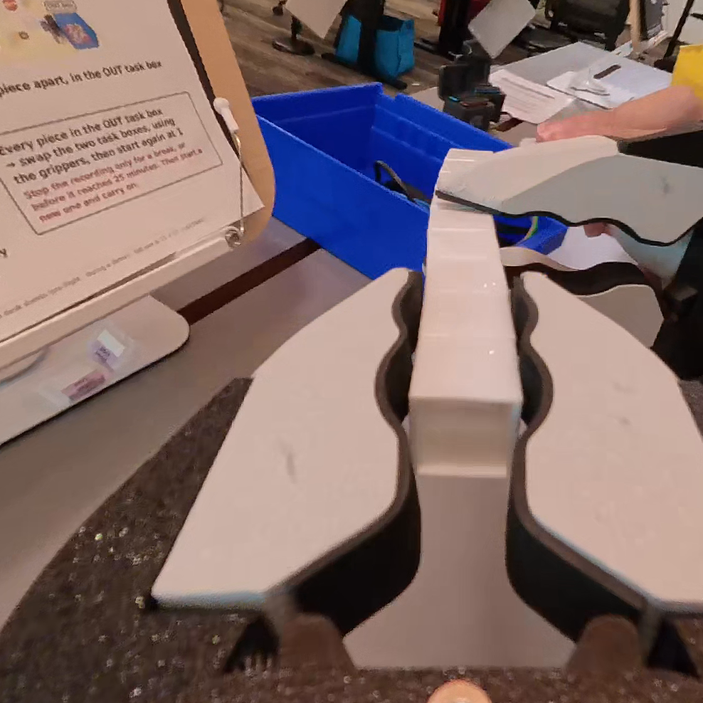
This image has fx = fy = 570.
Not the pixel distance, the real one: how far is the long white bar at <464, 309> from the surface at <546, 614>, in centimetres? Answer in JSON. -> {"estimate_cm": 6.6}
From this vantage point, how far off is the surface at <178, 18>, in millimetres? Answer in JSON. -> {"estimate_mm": 369}
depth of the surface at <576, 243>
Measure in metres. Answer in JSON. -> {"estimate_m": 0.613}
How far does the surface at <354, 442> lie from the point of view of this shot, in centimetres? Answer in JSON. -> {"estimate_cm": 8.3}
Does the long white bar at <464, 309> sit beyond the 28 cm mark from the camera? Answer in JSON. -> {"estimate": false}
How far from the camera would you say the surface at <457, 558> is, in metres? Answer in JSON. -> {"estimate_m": 0.342}
